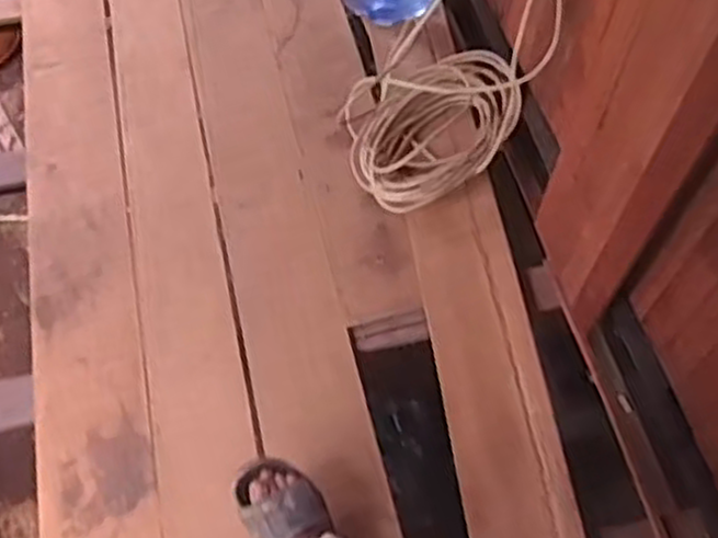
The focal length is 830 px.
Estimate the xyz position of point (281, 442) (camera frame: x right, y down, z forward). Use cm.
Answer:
(-13.5, 29.4, 147.3)

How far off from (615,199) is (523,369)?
1.210 feet

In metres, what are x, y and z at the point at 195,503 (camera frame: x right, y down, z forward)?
(-0.271, 0.383, 1.419)

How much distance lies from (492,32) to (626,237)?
68.8 cm

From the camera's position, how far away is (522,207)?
67.02 inches

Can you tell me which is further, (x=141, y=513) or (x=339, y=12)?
(x=339, y=12)

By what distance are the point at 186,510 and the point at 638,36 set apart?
102.6 centimetres

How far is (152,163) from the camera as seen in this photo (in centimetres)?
173.3

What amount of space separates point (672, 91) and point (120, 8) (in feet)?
4.42

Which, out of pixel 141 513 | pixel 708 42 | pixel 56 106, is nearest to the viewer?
pixel 708 42

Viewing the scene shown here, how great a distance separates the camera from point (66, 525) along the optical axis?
1.41 m

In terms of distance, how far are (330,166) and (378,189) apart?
125 millimetres

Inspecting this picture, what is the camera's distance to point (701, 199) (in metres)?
1.15

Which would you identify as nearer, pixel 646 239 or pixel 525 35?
pixel 646 239

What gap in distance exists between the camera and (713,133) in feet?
3.46

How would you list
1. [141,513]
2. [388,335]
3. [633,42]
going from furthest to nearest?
[388,335] → [141,513] → [633,42]

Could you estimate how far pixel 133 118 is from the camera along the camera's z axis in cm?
178.0

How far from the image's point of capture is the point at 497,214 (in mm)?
1675

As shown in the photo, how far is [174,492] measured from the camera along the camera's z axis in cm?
143.2

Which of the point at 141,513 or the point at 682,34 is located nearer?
the point at 682,34

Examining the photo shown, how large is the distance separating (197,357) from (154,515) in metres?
0.28

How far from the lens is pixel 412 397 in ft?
7.23

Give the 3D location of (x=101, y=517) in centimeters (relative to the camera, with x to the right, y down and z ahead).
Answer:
(-42.6, 40.4, 141.3)
